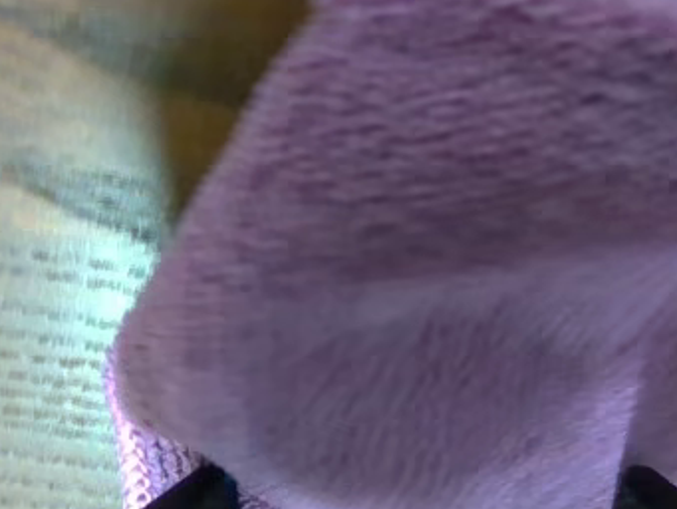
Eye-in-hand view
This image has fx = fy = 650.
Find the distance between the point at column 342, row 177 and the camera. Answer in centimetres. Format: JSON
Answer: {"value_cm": 7.5}
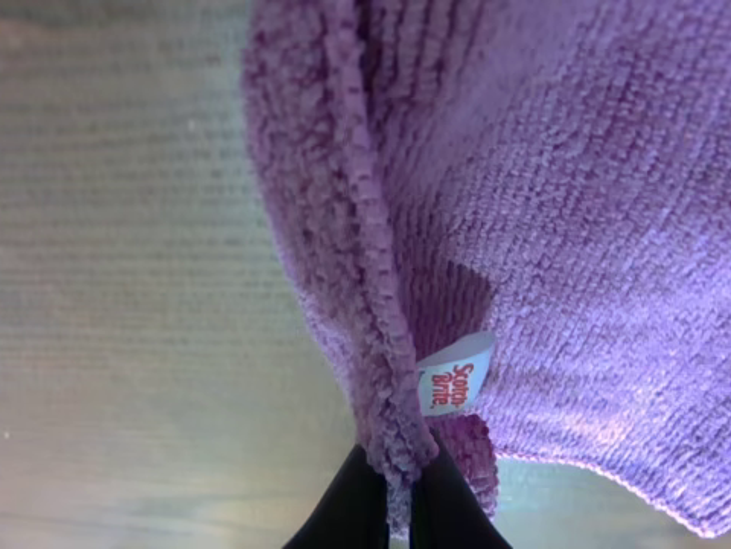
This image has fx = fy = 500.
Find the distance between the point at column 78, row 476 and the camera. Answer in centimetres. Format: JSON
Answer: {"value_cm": 21.6}
